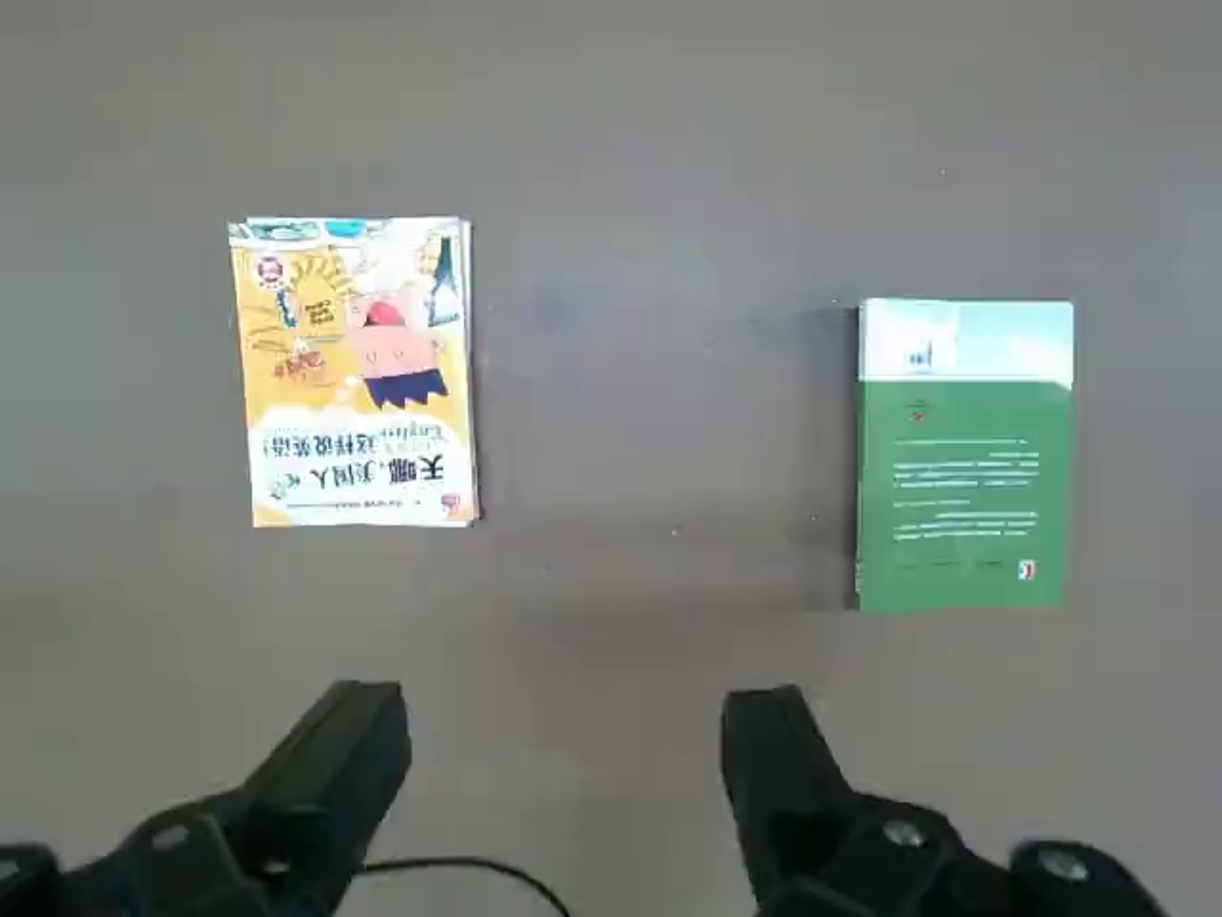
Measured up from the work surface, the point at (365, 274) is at 2.6 centimetres.
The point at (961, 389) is 1.9 centimetres above the work surface.
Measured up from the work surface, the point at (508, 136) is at 0.0 centimetres.
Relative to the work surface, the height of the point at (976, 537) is 2.0 centimetres.
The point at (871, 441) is 3.5 centimetres above the work surface.
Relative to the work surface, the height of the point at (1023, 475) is 1.8 centimetres.
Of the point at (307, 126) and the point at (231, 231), the point at (307, 126) is lower.
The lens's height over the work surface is 59.3 centimetres.
